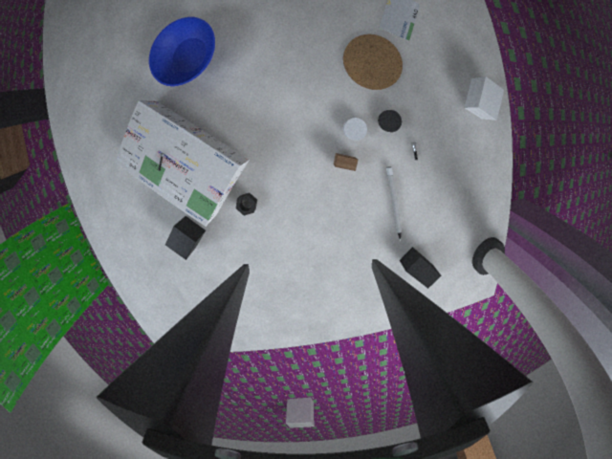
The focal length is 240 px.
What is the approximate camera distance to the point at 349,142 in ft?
1.189

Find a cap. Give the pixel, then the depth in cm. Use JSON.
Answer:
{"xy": [355, 128], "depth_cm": 33.8}

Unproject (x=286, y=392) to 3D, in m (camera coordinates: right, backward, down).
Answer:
(-0.215, -2.245, 1.786)

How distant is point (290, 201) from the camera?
15.89 inches

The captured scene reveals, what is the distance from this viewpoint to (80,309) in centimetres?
127.7

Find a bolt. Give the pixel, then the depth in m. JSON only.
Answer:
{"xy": [415, 150], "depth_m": 0.356}

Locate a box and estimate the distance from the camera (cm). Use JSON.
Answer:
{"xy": [184, 162], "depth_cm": 32.1}

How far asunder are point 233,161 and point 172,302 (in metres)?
0.397

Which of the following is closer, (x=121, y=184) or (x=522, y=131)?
(x=121, y=184)

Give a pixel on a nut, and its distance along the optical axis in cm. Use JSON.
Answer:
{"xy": [243, 207], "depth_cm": 40.2}

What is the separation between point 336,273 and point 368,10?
478 mm

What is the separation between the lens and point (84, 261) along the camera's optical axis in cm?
143.7

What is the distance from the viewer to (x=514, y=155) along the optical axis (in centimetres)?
118.5

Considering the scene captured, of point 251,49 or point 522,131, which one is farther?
point 522,131

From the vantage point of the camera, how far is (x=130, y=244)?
0.443 metres

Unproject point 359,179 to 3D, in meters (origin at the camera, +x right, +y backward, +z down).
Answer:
(0.087, -0.387, -0.082)

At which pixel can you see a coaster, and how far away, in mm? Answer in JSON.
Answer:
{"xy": [372, 61], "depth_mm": 302}

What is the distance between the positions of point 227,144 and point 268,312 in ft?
1.157

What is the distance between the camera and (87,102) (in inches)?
12.16

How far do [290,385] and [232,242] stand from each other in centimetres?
236.9

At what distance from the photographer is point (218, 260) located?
454 millimetres

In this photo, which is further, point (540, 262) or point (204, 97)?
point (540, 262)

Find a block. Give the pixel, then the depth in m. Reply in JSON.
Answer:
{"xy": [345, 162], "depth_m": 0.348}
